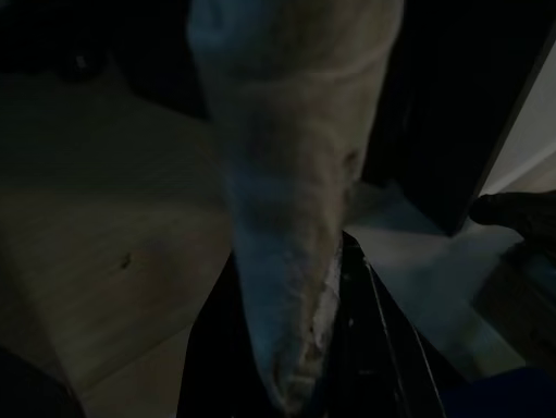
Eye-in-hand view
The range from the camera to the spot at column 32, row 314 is 85.1 cm.
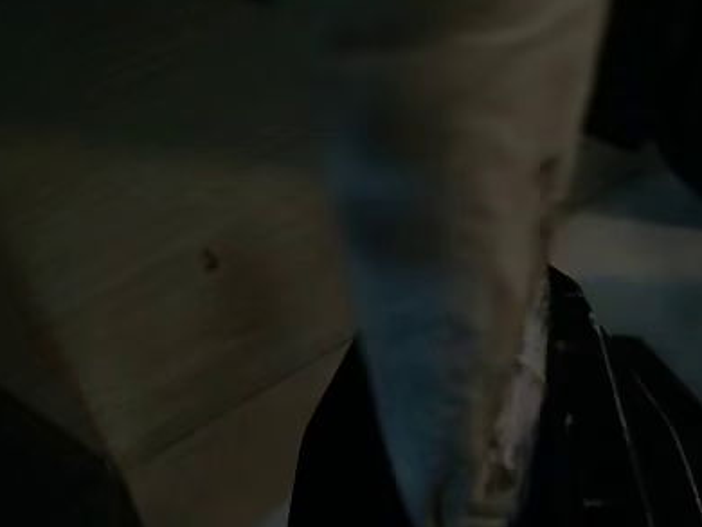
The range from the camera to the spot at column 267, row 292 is 90.2 cm.
